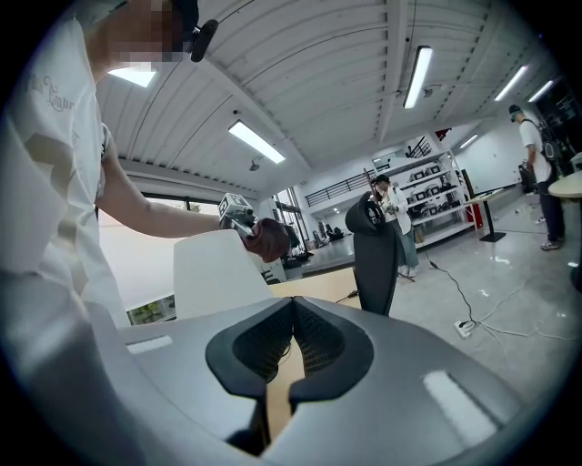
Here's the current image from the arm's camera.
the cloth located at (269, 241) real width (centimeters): 9.5
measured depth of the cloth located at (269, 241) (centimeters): 29.9
